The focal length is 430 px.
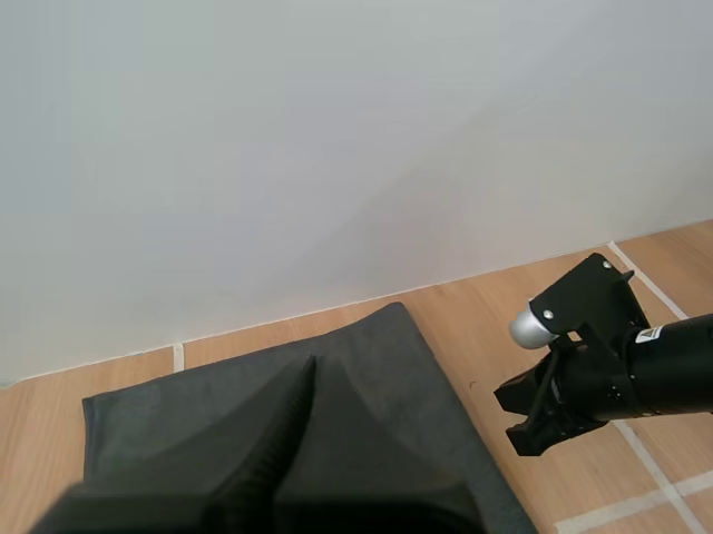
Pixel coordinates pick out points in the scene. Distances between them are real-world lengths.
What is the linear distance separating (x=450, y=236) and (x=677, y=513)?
342 millimetres

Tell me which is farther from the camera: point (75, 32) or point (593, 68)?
point (593, 68)

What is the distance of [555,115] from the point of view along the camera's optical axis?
1.429 ft

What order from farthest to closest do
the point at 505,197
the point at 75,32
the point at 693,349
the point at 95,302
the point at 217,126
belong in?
the point at 505,197, the point at 95,302, the point at 217,126, the point at 75,32, the point at 693,349

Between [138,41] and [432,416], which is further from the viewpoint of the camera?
[432,416]

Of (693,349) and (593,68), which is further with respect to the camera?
(593,68)

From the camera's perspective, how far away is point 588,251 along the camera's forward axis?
0.619 metres

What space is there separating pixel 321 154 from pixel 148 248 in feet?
0.624

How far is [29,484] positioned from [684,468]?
63.3 cm

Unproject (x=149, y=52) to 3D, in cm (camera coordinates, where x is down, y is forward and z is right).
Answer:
(-14.7, 29.8, -14.9)

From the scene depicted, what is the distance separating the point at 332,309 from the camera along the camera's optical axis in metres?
0.559

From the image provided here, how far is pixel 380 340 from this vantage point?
20.46 inches

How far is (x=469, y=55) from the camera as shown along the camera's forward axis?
364mm

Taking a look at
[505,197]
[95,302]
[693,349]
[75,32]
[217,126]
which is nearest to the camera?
[693,349]

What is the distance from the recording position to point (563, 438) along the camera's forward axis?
319mm

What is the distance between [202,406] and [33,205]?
0.252 metres

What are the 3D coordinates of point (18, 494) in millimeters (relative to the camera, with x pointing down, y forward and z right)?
(221, 412, -330)

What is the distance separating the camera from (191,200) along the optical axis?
391mm

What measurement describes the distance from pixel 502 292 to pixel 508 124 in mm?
231

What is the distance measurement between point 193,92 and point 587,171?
17.10 inches

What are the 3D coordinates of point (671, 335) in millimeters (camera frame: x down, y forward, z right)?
(43, 262, 187)

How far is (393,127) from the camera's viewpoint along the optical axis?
395 millimetres

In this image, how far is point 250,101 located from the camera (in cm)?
34.2
